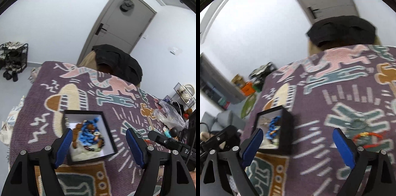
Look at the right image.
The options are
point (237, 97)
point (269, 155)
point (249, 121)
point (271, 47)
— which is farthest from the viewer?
point (237, 97)

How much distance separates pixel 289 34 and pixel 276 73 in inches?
49.92

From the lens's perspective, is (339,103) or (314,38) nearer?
(339,103)

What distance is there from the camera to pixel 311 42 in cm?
52.6

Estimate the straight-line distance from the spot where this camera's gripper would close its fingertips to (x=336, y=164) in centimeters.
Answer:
11.6

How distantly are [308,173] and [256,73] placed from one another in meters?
1.960

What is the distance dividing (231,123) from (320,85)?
1.478m

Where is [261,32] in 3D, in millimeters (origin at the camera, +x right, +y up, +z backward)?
(-662, 1200, -1282)

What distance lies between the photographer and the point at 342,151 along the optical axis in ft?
0.255

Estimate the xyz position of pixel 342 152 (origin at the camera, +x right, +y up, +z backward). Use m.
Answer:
(0.046, -0.057, -0.076)

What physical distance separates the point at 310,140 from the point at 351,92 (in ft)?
0.544

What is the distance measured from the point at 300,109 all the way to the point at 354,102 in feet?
0.514

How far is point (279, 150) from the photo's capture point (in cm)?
16.6

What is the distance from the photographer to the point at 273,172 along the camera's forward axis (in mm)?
178

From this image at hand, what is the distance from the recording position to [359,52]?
299mm

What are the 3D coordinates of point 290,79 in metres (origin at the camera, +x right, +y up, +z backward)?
(-0.036, 0.083, -0.417)

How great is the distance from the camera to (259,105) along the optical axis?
0.394 m

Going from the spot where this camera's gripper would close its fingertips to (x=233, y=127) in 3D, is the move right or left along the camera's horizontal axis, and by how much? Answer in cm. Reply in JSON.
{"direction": "left", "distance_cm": 11.5}

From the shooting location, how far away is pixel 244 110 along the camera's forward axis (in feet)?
6.806

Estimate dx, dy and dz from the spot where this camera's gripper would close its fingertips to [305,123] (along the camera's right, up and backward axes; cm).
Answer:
(2.0, -2.3, -11.1)

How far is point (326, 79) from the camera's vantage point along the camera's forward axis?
0.307m

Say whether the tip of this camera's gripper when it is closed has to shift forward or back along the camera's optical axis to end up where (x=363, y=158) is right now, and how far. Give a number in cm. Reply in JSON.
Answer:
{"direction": "back", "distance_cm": 7.7}

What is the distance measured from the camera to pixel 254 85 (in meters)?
2.058

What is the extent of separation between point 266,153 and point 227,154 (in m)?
0.198

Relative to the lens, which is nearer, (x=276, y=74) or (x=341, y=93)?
(x=341, y=93)

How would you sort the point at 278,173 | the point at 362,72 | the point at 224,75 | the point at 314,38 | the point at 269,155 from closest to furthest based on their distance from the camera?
the point at 278,173 < the point at 269,155 < the point at 362,72 < the point at 314,38 < the point at 224,75

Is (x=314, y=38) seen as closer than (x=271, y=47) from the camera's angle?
Yes
